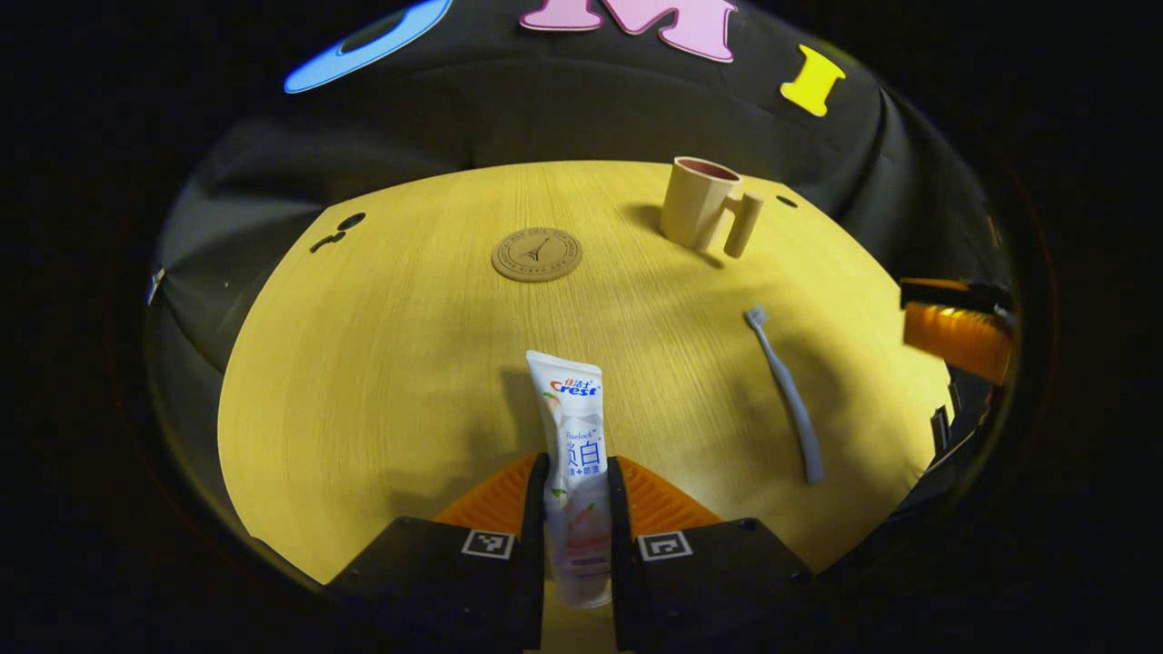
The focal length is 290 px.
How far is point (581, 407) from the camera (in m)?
0.141
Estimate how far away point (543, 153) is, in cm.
40.9
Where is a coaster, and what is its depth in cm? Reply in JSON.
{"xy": [539, 251], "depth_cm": 27.3}
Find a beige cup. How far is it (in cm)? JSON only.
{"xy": [700, 187], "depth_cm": 23.4}
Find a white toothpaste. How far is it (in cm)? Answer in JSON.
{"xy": [567, 382], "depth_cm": 14.6}
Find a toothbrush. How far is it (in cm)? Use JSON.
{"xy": [757, 316], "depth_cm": 24.0}
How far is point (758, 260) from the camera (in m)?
0.298
